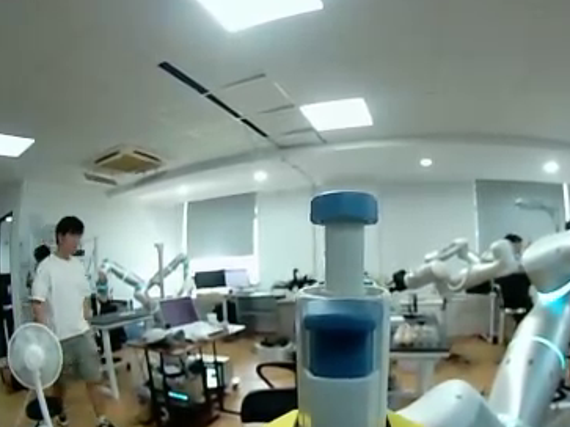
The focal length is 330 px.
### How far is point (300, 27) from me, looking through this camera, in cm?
187.3cm.

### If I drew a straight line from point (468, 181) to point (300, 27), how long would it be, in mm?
4032mm.

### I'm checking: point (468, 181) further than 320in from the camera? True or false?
False.

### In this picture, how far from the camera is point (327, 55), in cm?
218.8cm.

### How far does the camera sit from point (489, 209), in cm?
454.0cm.

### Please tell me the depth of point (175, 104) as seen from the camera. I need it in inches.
109.4in.

